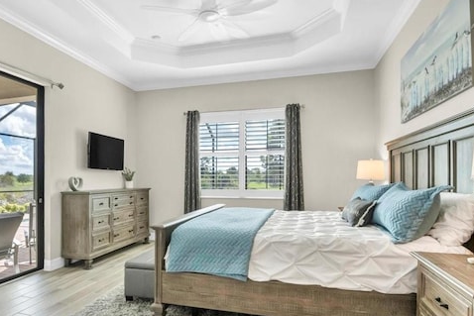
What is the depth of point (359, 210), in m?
2.635
